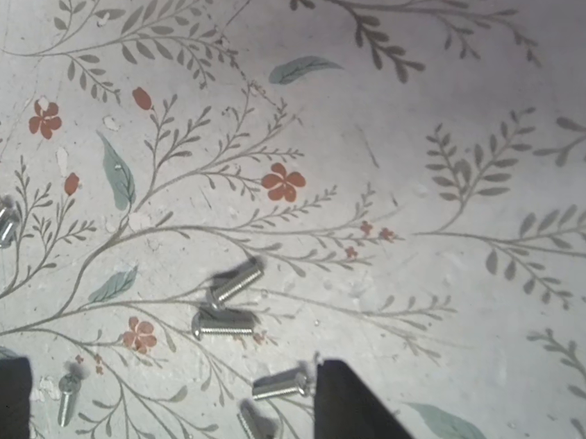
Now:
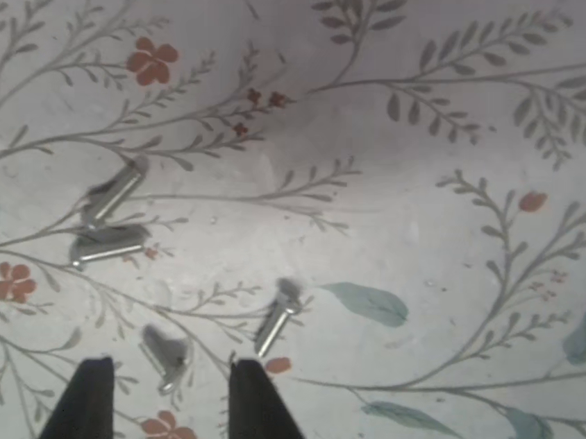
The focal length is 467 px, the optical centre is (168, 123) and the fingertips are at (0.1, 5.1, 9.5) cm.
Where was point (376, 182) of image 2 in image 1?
[469, 322]
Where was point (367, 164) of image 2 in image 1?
[462, 305]
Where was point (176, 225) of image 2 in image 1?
[283, 319]
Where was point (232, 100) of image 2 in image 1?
[346, 227]
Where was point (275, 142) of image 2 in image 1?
[381, 269]
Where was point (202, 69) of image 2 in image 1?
[324, 197]
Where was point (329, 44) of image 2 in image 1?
[438, 198]
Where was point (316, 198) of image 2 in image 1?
[412, 324]
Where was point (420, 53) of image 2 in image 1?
[520, 221]
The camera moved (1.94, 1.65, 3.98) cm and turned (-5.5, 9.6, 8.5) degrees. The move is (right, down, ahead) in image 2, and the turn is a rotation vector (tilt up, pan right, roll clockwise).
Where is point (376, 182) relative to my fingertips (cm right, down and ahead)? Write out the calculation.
Same point in image 1: (469, 322)
Lens distortion: small, but non-square pixels can throw off triangulation
Depth by eye ≈ 13.5 cm
Right of the camera = (x − centre x) × depth / focal length = (376 − 168) × 13.5 / 467 = 6.0 cm
Down from the camera = (y − centre y) × depth / focal length = (182 − 123) × 13.5 / 467 = 1.7 cm
From the fingertips = (right, down, depth) − fingertips = (6.0, 1.7, 13.5) − (0.1, 5.1, 9.5) = (5.9, -3.4, 4.0) cm
Is that point where the fingertips would close? no
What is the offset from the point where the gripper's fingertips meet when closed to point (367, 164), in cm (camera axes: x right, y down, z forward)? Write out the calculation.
Same point in image 1: (462, 305)
Lens distortion: small, but non-square pixels can throw off triangulation
Depth by eye ≈ 13.4 cm
Right of the camera = (x − centre x) × depth / focal length = (367 − 168) × 13.4 / 467 = 5.7 cm
Down from the camera = (y − centre y) × depth / focal length = (164 − 123) × 13.4 / 467 = 1.2 cm
From the fingertips = (right, down, depth) − fingertips = (5.7, 1.2, 13.4) − (0.1, 5.1, 9.5) = (5.6, -3.9, 3.9) cm
Is that point where the fingertips would close? no
